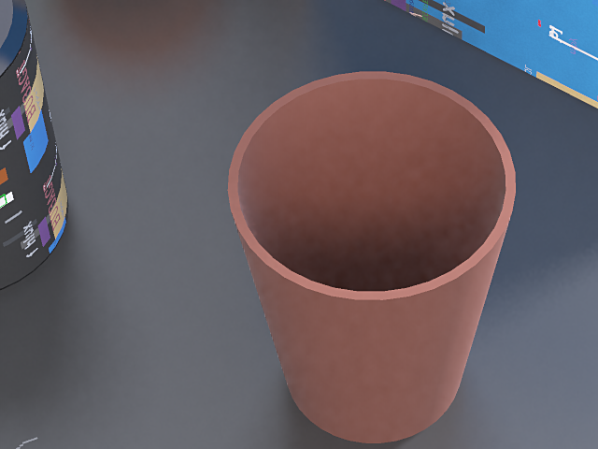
Let me know the depth of pixel (534,220). I need it in millimetres. Around 713 mm.
Determine the distance from pixel (405,190) to the cup @ (372,224). I need it in millimetres. Around 22 mm.
If I'm looking through this camera, how far away is pixel (382,415)? I need it in millimetres. Around 641 mm.
